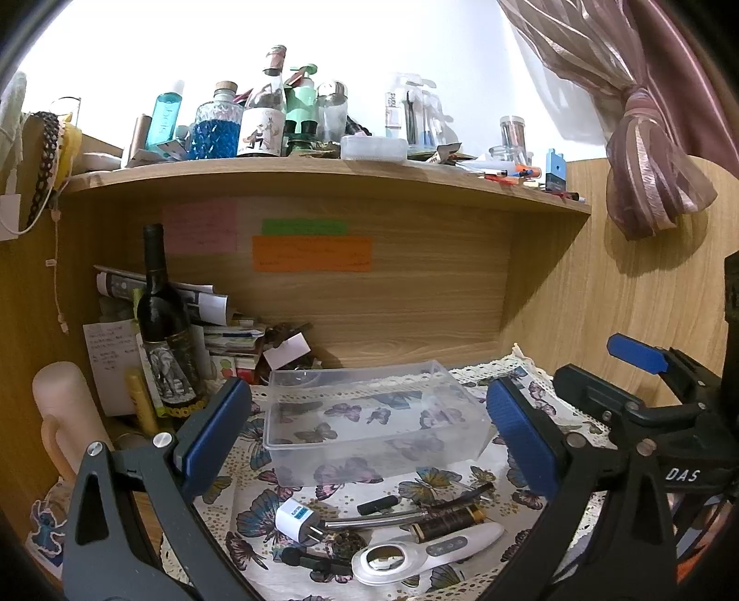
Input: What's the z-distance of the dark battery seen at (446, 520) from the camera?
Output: 0.212 meters
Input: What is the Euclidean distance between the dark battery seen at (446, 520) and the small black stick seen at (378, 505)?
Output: 0.075 meters
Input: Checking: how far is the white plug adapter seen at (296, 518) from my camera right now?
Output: 0.190 meters
